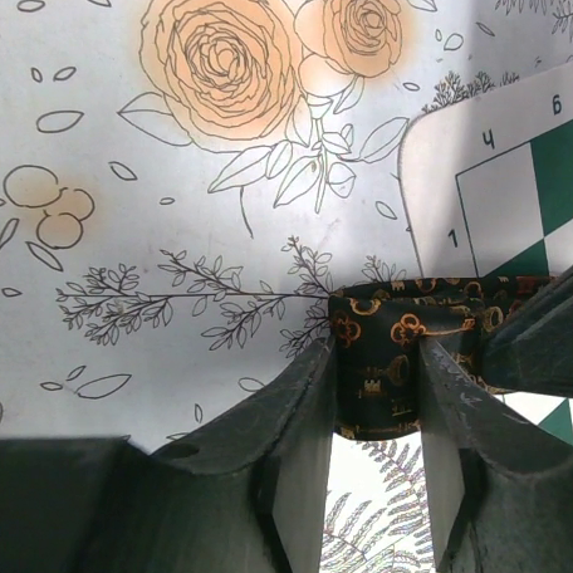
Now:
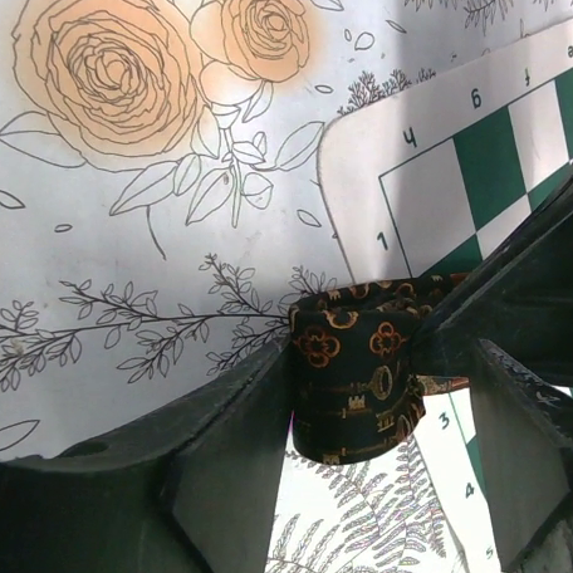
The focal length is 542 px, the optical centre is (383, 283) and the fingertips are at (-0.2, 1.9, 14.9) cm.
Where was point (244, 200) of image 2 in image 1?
[328, 188]
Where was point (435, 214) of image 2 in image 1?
[506, 216]
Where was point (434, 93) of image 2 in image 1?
[515, 97]
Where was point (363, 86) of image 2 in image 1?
[449, 85]
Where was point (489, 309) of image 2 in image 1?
[572, 324]
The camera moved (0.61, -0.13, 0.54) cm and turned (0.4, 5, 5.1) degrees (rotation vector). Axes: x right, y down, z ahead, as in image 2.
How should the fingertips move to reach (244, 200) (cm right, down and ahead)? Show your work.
In image 1: (328, 188)
Lens distortion: small
Without the rotation = (328, 188) rotated by (-0.4, -5, -5.1) degrees = (272, 198)
Parallax in x = 272 - 244 = 28 px
Pixels from centre = 272 - 383 = -111 px
Depth = (focal length * move right - pixels from centre * move ahead) / parallax = (542 * 0.61 - (-111) * 0.54) / 28 = (330.62 - (-59.94)) / 28 = 390.56 / 28 = 13.9 cm
Right of the camera = (x - centre x) * depth / focal length = (244 - 383) * 13.9 / 542 = -3.6 cm
Down from the camera = (y - centre y) * depth / focal length = (200 - 283) * 13.9 / 542 = -2.1 cm
Offset = (right, down, depth) - fingertips = (-3.6, -2.1, 13.9) - (-0.2, 1.9, 14.9) = (-3.4, -4.0, -1.0) cm
Between the fingers? no
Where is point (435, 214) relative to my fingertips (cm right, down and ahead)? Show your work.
In image 1: (506, 216)
Lens distortion: small
Without the rotation = (506, 216) rotated by (-0.4, -5, -5.1) degrees = (451, 212)
Parallax in x = 451 - 435 = 16 px
Pixels from centre = 451 - 383 = 68 px
Depth = (focal length * move right - pixels from centre * move ahead) / parallax = (542 * 0.61 - 68 * 0.54) / 16 = (330.62 - 36.72) / 16 = 293.9 / 16 = 18.4 cm
Right of the camera = (x - centre x) * depth / focal length = (435 - 383) * 18.4 / 542 = 1.8 cm
Down from the camera = (y - centre y) * depth / focal length = (214 - 283) * 18.4 / 542 = -2.3 cm
Offset = (right, down, depth) - fingertips = (1.8, -2.3, 18.4) - (-0.2, 1.9, 14.9) = (2.0, -4.2, 3.5) cm
Between the fingers? no
